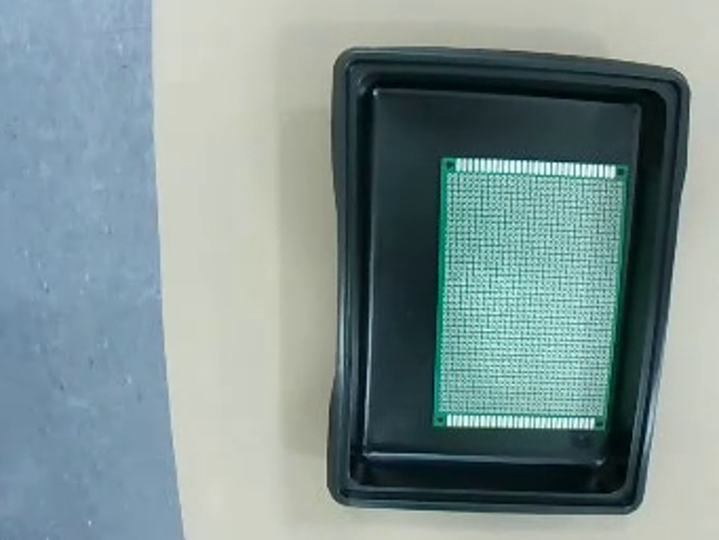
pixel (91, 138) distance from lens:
122 cm
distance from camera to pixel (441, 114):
30 cm
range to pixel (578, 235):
32 cm
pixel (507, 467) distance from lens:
32 cm
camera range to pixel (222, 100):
31 cm
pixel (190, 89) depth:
30 cm
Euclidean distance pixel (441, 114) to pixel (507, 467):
15 cm
